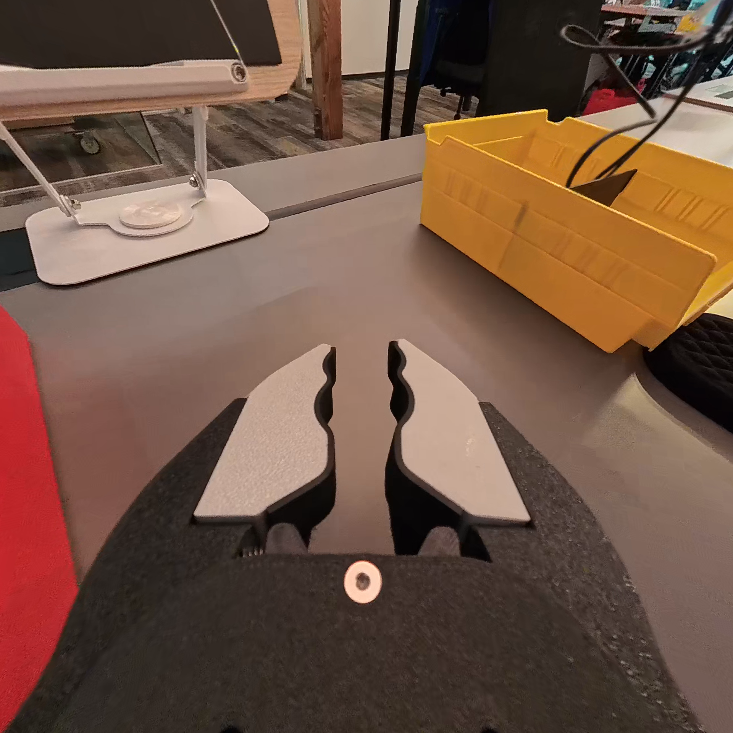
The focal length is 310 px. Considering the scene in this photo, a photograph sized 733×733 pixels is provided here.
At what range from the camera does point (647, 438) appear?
22.4cm

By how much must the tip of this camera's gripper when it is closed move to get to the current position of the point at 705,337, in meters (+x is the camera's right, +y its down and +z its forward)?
(0.294, -0.017, 0.122)

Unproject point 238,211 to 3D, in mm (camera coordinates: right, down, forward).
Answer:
(-159, -193, 382)

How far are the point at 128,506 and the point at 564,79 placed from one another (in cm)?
169.6

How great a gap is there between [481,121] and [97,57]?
0.356 metres

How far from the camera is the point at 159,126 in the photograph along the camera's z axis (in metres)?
2.689

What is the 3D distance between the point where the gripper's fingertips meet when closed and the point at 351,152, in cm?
55.1

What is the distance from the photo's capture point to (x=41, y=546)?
0.439 feet

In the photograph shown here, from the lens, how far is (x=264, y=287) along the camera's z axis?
11.86 inches

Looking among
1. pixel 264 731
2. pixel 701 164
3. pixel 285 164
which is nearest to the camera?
pixel 264 731

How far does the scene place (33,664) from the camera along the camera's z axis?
0.339ft

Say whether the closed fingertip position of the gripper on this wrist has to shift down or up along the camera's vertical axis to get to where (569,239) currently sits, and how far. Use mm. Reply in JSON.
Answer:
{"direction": "up", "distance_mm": 96}

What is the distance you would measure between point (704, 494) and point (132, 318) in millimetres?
442

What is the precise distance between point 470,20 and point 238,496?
3334mm

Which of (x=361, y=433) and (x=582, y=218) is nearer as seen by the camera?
(x=361, y=433)

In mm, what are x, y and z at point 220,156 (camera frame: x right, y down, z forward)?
(-1107, -1597, 2336)

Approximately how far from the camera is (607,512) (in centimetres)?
18.9

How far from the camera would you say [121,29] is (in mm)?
212

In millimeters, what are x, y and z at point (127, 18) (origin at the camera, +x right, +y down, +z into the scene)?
(-164, -240, 212)

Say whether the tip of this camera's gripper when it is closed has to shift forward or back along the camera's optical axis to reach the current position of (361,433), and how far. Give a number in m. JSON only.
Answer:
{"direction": "forward", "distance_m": 0.067}

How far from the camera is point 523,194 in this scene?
268mm

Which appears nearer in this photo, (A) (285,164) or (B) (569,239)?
(B) (569,239)

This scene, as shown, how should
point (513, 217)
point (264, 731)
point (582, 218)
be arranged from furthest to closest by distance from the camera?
point (513, 217) → point (582, 218) → point (264, 731)

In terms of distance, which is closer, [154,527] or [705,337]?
[154,527]

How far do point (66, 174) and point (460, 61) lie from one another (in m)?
2.868

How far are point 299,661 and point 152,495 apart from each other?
0.045 metres

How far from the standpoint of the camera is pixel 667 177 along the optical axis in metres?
0.331
